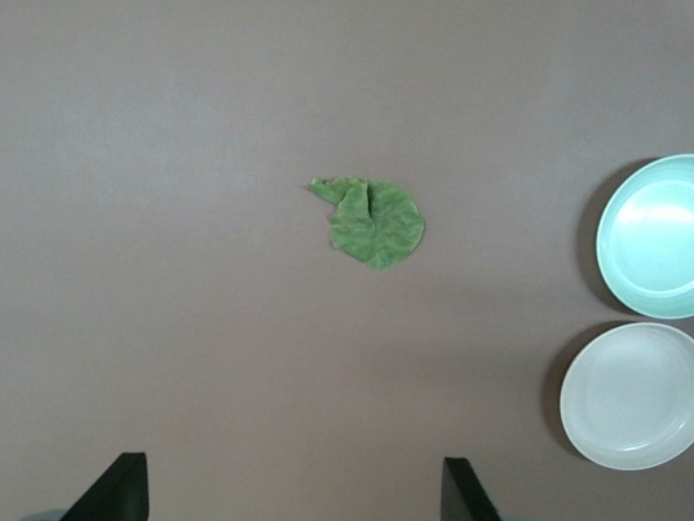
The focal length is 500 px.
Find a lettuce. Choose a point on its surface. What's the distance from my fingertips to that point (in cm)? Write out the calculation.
Where the fingertips would meet: pixel (295, 482), depth ≈ 16.4 cm
Lettuce: pixel (371, 220), depth ≈ 61.8 cm
Ahead = object depth - fingertip depth = 61.8 - 16.4 = 45.4 cm
Right of the fingertips ≈ 6.5 cm
Down from the fingertips ≈ -15.1 cm
Total distance = √(ahead² + right² + down²) = √(45.4² + 6.5² + (-15.1)²) = 48.3 cm
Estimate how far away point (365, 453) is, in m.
0.673
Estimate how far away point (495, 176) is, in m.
0.616
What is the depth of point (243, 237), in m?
0.629
